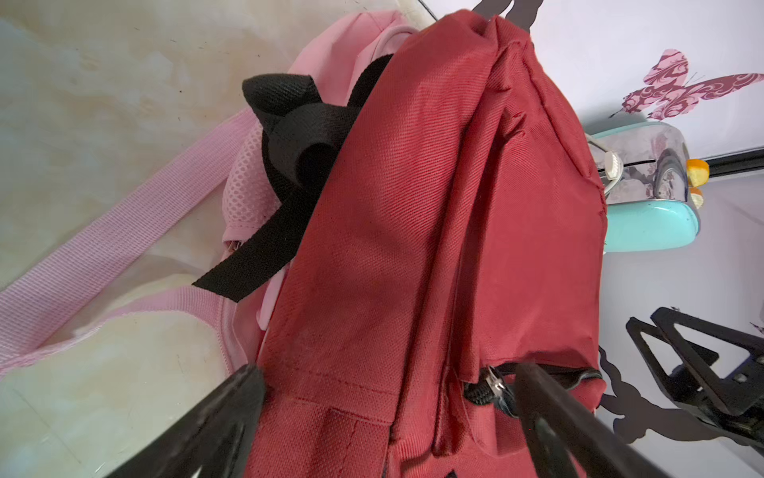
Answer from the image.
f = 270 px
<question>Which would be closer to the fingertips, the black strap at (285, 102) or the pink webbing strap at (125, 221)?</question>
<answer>The black strap</answer>
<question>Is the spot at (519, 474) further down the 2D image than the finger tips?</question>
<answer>Yes</answer>
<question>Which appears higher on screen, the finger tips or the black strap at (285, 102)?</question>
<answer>The black strap at (285, 102)</answer>
